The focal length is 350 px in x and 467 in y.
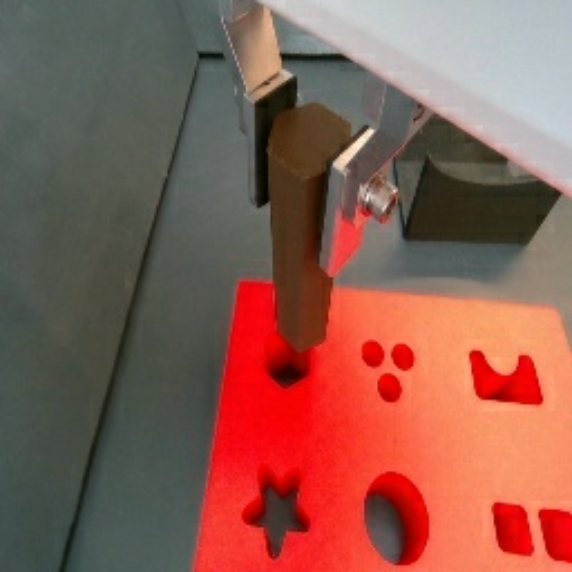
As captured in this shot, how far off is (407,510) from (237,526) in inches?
4.10

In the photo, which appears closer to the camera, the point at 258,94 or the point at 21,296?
the point at 258,94

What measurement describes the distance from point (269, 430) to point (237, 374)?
35 mm

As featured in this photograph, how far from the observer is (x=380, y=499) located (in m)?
0.232

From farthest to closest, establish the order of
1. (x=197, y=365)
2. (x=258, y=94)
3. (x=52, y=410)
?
(x=197, y=365) > (x=52, y=410) > (x=258, y=94)

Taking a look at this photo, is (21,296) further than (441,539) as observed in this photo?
Yes

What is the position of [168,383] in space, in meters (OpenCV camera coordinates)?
(-0.089, 0.057, 0.282)

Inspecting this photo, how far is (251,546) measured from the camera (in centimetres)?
18.7

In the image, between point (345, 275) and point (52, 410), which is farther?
point (345, 275)

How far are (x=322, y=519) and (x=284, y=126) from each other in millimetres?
156

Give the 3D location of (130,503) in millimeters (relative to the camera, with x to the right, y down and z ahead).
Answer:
(-105, 114, 244)

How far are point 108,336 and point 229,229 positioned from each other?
133mm

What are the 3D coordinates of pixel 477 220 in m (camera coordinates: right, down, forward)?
(0.178, -0.046, 0.313)

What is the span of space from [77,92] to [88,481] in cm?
25.0

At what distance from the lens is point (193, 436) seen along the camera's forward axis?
263mm

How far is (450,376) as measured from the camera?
225mm

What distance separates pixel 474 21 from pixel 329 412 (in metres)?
0.182

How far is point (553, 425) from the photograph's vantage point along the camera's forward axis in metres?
0.210

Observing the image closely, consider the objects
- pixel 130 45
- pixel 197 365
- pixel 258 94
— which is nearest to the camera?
pixel 258 94

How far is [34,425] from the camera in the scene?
229 mm

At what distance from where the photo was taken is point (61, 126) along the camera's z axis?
294 mm

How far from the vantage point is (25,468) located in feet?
0.723

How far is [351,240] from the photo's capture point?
0.135 metres
